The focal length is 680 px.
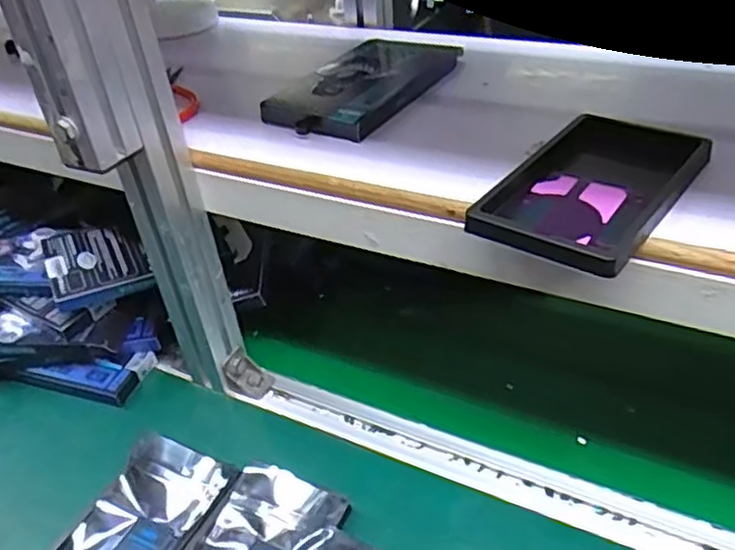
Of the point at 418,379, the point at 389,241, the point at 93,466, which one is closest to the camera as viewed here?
the point at 389,241

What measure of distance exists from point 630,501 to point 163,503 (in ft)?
1.191

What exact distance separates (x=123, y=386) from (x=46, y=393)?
0.282ft

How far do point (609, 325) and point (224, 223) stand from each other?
408 mm

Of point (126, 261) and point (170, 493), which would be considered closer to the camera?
point (170, 493)

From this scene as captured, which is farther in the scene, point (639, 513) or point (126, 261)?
point (126, 261)

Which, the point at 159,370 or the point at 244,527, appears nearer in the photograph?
the point at 244,527

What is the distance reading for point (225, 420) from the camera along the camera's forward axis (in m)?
0.630

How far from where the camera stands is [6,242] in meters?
0.708

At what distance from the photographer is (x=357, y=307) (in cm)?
74.3

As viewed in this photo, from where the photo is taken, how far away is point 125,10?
450mm

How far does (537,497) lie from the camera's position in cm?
52.5

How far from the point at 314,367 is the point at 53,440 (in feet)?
0.851

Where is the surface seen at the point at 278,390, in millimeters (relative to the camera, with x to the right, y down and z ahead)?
(-83, 108, 634)

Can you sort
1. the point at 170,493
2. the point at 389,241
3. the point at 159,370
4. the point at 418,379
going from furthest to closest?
the point at 418,379
the point at 159,370
the point at 170,493
the point at 389,241

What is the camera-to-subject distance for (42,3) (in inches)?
15.61

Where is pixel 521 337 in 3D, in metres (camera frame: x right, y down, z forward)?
(0.165, 0.066, 0.725)

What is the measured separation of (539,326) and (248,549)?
0.376 meters

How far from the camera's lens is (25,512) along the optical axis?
560 millimetres

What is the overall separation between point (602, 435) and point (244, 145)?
18.01 inches

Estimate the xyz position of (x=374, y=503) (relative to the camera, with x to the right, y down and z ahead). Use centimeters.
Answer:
(0.6, 18.1, 53.7)

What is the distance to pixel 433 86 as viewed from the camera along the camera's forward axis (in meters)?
0.577

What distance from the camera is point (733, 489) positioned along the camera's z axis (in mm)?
640
